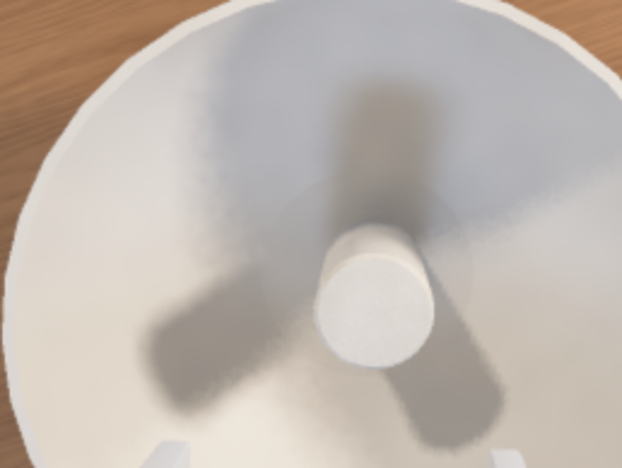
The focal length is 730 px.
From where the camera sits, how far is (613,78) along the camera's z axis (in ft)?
0.577

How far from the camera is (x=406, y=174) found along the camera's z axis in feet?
0.839

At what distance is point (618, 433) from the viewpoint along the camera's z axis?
222mm

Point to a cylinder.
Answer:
(372, 295)

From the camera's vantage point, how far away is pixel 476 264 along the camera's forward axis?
0.854ft

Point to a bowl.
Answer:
(232, 358)

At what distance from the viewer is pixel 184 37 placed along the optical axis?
18.3 centimetres

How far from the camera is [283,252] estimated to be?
265 millimetres

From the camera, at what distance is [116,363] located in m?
0.241
